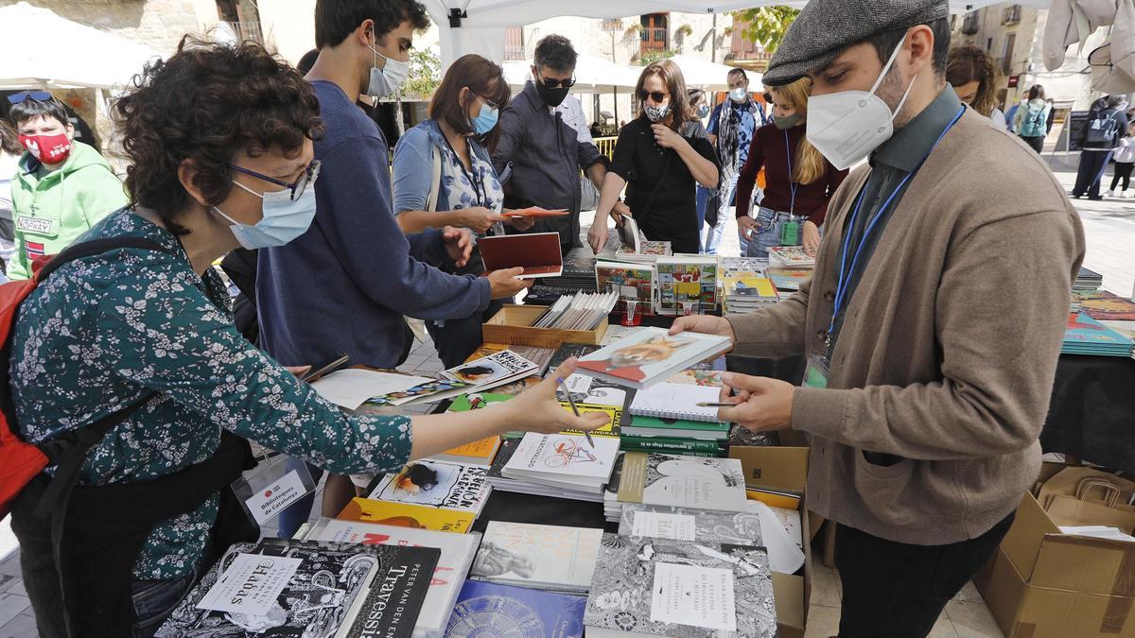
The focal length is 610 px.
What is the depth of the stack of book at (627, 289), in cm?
271.1
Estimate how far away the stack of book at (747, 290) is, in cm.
259.4
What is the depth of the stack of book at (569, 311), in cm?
255.7
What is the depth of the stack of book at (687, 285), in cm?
266.8
